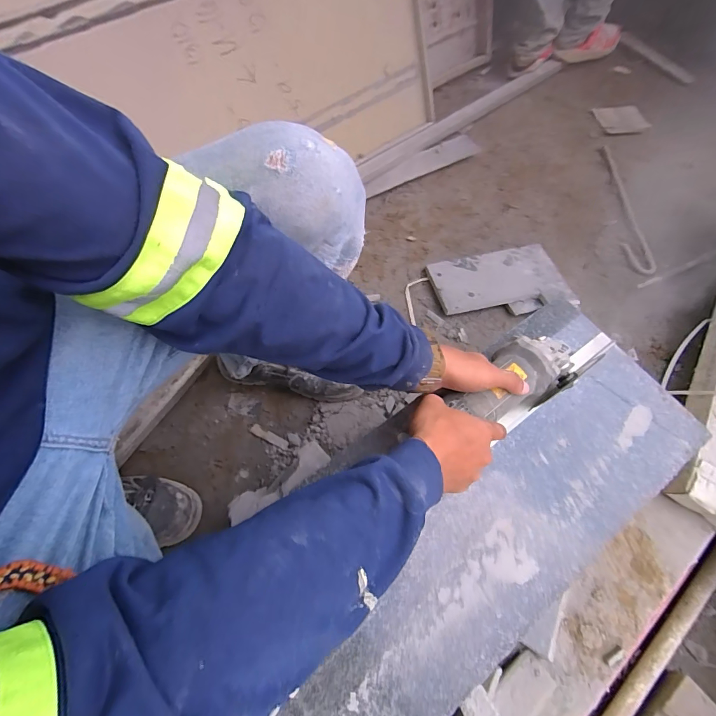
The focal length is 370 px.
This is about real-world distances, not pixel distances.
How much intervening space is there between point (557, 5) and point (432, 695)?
157.3 cm

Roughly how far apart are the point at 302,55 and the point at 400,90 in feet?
1.046

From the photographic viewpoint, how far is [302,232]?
29.3cm

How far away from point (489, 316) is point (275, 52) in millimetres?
712

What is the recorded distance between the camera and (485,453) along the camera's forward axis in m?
0.363

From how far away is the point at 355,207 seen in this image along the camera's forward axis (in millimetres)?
320

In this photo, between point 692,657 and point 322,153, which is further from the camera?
point 692,657

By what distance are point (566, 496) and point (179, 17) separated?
1.000 m

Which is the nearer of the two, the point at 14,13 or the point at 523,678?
the point at 523,678

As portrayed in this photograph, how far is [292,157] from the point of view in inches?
10.56

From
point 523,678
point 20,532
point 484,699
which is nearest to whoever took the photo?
point 20,532

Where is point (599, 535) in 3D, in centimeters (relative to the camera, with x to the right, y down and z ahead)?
(28.6, 20.9, 43.3)

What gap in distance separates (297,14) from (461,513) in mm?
976

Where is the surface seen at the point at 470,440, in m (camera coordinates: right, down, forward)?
(0.106, 0.078, 0.344)

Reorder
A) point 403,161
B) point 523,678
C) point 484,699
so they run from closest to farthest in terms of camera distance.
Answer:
point 484,699 → point 523,678 → point 403,161

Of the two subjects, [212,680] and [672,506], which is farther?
[672,506]

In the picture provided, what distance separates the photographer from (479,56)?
47.02 inches

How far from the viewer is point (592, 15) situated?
110.4cm

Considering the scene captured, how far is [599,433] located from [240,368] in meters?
0.524

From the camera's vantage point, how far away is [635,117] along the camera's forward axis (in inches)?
43.58

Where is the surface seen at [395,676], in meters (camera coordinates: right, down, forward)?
(0.038, 0.324, 0.371)

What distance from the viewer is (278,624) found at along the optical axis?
0.636 feet

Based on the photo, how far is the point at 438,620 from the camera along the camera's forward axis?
15.47 inches
